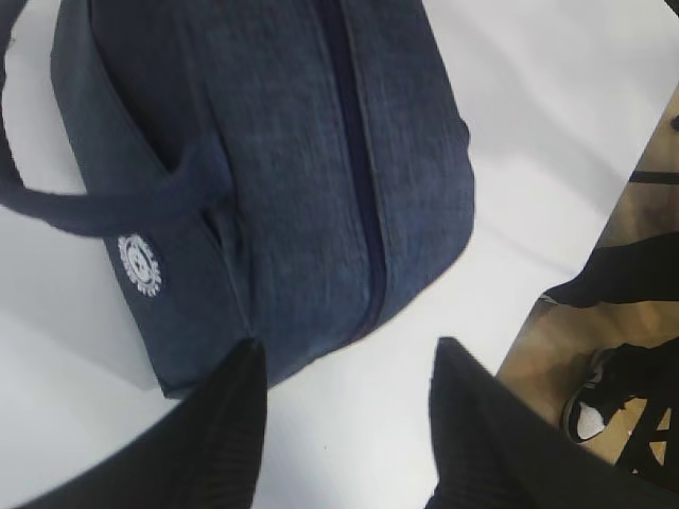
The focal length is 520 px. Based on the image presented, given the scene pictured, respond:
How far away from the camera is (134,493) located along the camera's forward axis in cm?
6.4

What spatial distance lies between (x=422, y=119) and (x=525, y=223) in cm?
30.2

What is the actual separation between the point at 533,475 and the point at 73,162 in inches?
13.04

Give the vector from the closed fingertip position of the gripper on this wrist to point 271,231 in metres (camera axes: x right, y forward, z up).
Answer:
(-0.025, 0.048, 0.034)

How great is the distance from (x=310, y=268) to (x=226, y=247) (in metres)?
0.03

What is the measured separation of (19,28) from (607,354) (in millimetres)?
1454

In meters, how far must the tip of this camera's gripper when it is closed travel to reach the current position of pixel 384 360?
0.27

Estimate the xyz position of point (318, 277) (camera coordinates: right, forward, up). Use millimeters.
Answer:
(-7, 173, -13)

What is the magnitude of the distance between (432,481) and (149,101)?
0.31 meters

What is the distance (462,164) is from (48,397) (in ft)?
0.85

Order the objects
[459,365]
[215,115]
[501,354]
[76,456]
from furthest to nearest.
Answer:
[501,354] > [76,456] > [215,115] > [459,365]

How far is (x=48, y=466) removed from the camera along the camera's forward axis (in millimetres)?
287

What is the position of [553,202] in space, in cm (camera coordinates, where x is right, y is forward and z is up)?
(19.4, 47.9, 3.3)

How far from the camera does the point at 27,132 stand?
32.2 centimetres

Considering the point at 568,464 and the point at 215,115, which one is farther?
the point at 215,115

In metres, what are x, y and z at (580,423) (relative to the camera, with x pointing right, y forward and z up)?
(0.603, 1.320, -0.466)

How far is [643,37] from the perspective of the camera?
59.6 cm

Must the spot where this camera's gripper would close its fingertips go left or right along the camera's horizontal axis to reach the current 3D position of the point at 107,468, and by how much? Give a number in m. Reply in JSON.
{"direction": "left", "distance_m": 0.033}

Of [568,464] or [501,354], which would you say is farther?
[501,354]

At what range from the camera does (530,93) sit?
0.50 metres

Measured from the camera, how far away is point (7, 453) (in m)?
0.28

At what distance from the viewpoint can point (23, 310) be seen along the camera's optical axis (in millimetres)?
301

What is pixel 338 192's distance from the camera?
0.17m

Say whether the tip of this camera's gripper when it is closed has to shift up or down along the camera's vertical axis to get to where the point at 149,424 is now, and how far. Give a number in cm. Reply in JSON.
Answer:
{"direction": "down", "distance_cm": 7.8}

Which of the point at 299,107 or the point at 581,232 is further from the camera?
the point at 581,232

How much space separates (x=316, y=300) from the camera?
174 mm

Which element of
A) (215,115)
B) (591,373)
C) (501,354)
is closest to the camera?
(215,115)
